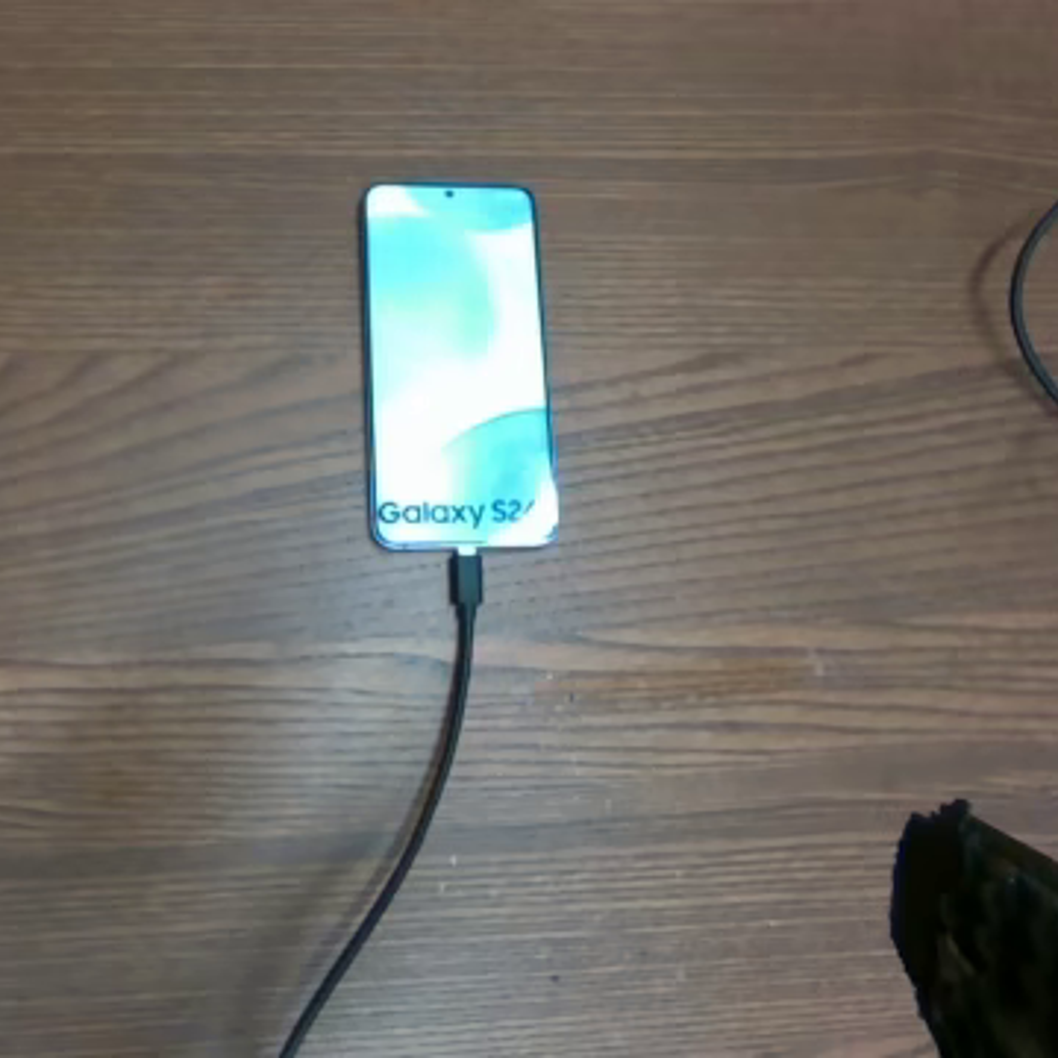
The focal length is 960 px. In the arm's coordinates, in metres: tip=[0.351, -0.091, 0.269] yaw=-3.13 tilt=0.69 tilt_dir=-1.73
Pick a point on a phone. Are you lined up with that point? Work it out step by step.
Phone: at (462, 456)
Where the gripper would land if lowered straight down: (291, 777)
Gap right in the image ≈ 0.064 m
Gap up in the image ≈ 0.126 m
Image right, in the arm's axes = (cos(yaw), sin(yaw)) = (cos(-3.13), sin(-3.13)) = (-1.000, -0.012)
Image up, in the arm's axes = (-sin(yaw), cos(yaw)) = (0.012, -1.000)
Move = gap right * image right + gap up * image up = 0.064 * (-1.000, -0.012) + 0.126 * (0.012, -1.000) = (-0.062, -0.127) m
Target = tip + move = (0.351, -0.091) + (-0.062, -0.127) = (0.289, -0.218) m
Length of the move = sqrt((-0.062)^2 + (-0.127)^2) = 0.141 m
Lined up (within 0.02 m)? 0.141 >= 0.02, so no
